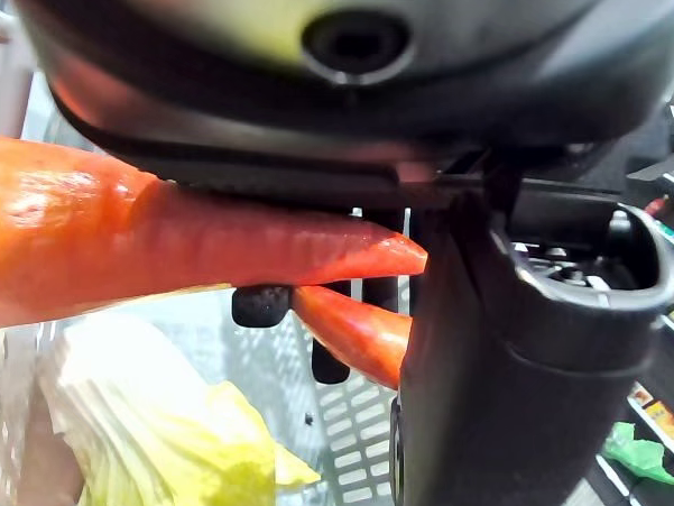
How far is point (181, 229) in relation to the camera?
7.8cm

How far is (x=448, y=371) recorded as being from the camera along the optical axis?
5.3 cm

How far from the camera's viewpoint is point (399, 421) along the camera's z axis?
0.247 ft

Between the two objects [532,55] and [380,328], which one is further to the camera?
[380,328]

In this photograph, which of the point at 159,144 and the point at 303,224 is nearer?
the point at 159,144

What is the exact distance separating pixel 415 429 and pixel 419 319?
0.87 inches

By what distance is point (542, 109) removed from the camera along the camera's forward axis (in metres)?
0.045

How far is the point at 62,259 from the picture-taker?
0.074 m

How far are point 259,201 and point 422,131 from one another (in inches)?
1.80

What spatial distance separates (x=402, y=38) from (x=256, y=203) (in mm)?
51

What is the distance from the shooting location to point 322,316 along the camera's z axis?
93mm

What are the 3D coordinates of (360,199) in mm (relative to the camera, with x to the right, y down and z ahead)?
(5, -10, 65)

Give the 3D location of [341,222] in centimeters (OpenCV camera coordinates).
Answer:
(0.1, -0.8, 8.9)

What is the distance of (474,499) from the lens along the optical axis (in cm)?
5.6

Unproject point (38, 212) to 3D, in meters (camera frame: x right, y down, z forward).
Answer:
(-0.062, -0.008, 0.073)

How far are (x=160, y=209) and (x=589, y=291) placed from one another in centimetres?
8.2

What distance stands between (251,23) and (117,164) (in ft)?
0.204

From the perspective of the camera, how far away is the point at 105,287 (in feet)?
0.255

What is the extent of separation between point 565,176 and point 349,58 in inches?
1.47

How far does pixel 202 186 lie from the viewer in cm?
7.3
